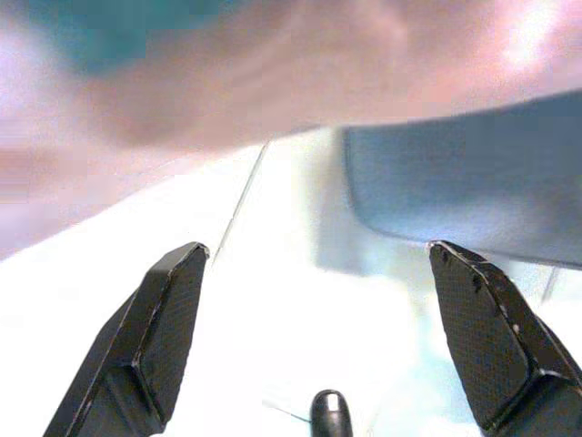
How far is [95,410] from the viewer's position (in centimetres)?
6.2

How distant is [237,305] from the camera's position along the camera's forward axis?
0.71m

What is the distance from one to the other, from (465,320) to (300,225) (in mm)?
648

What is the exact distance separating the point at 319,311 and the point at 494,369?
0.64m

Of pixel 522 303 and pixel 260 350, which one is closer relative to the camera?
pixel 522 303

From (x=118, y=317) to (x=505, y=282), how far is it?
0.08m

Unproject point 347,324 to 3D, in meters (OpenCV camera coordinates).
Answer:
(0.101, 0.201, 0.697)

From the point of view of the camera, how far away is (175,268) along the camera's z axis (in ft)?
0.29

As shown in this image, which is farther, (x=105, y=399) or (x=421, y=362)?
(x=421, y=362)

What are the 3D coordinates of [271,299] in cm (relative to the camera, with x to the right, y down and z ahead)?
(-4.3, 15.8, 71.2)

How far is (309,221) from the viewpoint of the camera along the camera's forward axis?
738mm

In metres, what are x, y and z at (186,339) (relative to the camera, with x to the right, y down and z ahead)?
(-0.027, 0.030, 0.092)

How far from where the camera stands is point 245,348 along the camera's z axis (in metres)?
0.70

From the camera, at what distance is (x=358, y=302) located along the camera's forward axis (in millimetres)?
701

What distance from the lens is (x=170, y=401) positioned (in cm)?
8.1

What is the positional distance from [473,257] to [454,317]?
16 mm

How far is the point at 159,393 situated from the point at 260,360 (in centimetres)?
66.0

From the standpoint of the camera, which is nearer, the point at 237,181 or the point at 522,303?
the point at 522,303

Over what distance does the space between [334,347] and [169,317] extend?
0.66m

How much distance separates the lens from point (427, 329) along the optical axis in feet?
2.26

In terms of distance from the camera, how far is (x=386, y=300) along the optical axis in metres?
0.70
